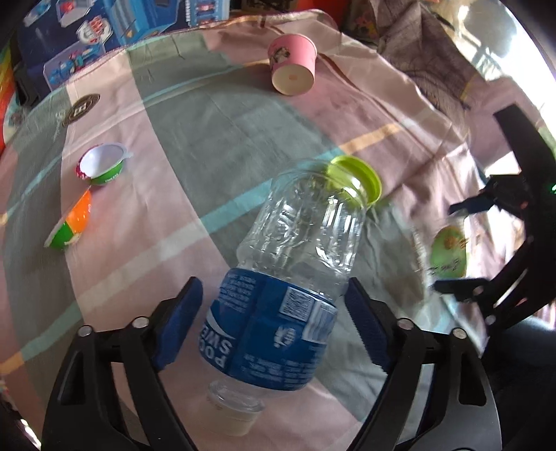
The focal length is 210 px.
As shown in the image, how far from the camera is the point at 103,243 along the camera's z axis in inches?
5.37

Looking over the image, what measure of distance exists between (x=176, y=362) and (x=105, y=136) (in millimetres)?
250

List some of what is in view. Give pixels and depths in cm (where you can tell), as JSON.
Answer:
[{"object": "clear plastic bottle", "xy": [278, 295]}, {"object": "checked tablecloth", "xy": [215, 138], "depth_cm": 19.1}, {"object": "pink paper cup", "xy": [293, 66], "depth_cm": 19.7}]

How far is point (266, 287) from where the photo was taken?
3.36 inches

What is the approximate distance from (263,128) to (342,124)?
0.322 feet

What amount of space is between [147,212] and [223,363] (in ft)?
0.428

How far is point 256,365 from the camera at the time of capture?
7.4cm

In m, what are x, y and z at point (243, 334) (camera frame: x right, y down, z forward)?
(-0.012, 0.045, 0.079)

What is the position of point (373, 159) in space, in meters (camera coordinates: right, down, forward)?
(0.113, -0.074, 0.209)

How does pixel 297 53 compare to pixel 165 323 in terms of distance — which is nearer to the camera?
pixel 165 323

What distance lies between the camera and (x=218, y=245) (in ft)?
0.492

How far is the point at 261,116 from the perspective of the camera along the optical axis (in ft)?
0.696

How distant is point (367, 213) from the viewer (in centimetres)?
17.5

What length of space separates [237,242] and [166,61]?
1.190 ft

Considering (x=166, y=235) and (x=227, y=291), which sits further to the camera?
(x=166, y=235)

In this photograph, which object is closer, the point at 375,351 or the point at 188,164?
the point at 375,351

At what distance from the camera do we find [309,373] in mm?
82

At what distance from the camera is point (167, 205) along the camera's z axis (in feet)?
0.515
